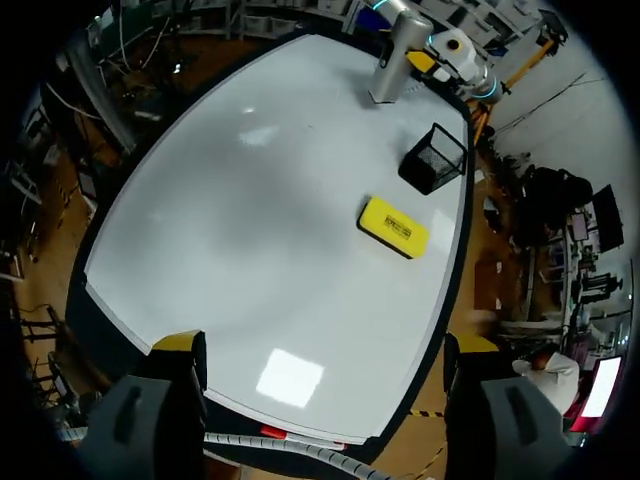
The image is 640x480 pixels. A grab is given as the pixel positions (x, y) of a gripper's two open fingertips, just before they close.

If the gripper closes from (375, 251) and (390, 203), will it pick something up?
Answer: Yes

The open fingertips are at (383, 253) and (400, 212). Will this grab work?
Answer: Yes

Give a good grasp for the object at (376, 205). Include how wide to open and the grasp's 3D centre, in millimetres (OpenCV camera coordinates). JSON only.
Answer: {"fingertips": [[388, 260], [409, 214]], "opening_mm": 90, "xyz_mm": [115, -13, 311]}

